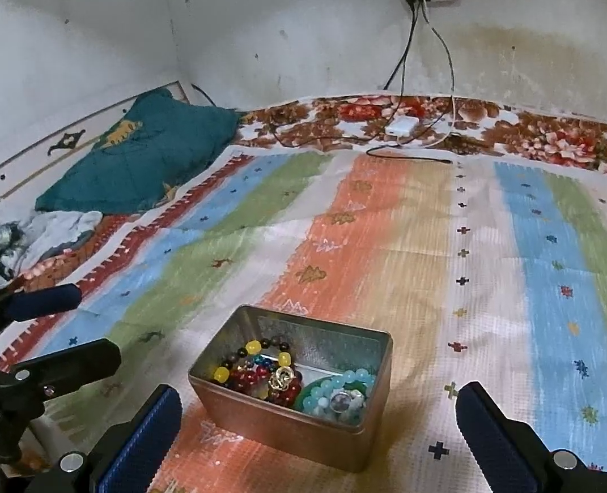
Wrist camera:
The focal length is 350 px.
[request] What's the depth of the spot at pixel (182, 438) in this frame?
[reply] approx. 0.26 m
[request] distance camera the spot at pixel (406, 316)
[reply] approx. 0.36 m
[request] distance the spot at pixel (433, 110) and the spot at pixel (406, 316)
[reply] approx. 0.85 m
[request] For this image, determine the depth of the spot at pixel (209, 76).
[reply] approx. 1.27 m
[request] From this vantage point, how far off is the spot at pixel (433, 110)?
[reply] approx. 0.98 m
